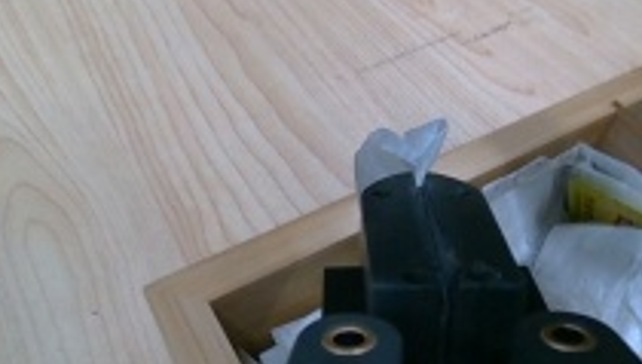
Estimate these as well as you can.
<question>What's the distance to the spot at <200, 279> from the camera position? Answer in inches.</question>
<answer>6.4 inches</answer>
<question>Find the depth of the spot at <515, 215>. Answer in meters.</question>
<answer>0.197 meters</answer>
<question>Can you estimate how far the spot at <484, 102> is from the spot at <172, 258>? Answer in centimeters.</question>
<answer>15.8 centimeters</answer>
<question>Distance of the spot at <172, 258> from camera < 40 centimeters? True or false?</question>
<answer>true</answer>
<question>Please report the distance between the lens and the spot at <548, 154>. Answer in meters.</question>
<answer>0.196 meters</answer>
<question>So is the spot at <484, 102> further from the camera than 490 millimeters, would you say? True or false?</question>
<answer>false</answer>
